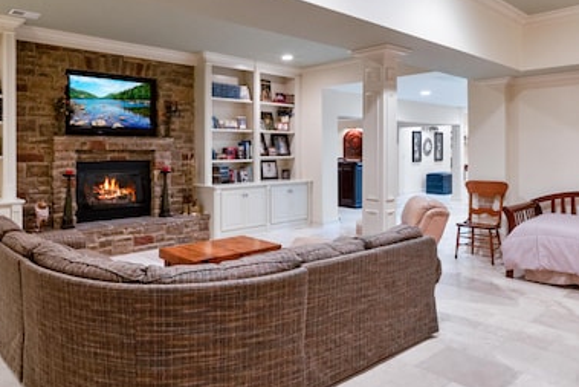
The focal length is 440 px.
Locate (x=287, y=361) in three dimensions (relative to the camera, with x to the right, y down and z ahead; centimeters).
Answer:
(-2, 82, 224)

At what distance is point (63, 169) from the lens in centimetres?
496

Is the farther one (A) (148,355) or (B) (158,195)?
(B) (158,195)

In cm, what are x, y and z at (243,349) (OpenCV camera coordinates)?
(-23, 71, 208)

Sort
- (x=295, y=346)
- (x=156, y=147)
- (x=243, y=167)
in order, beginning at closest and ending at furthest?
(x=295, y=346) < (x=156, y=147) < (x=243, y=167)

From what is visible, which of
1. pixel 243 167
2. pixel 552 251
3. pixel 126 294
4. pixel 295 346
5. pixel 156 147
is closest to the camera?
pixel 126 294

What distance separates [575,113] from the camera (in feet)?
18.0

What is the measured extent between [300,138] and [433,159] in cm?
811

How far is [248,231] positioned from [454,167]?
7973 millimetres

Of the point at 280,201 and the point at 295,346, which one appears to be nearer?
the point at 295,346

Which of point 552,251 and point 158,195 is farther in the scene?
point 158,195

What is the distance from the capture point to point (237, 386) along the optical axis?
2.10m

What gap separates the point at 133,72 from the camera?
556 centimetres

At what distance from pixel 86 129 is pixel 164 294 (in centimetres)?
399

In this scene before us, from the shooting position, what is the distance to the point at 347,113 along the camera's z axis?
8134 mm

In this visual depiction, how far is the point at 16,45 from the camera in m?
4.44

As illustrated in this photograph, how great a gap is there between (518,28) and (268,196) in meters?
3.90

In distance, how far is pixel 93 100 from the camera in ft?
17.0

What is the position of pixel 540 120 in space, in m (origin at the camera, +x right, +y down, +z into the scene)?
(3.00, -0.92, 5.71)

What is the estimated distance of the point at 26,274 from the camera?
2156 mm

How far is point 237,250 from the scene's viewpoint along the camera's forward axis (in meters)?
3.87

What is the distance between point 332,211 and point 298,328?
5718mm

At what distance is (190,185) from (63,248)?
4057 millimetres
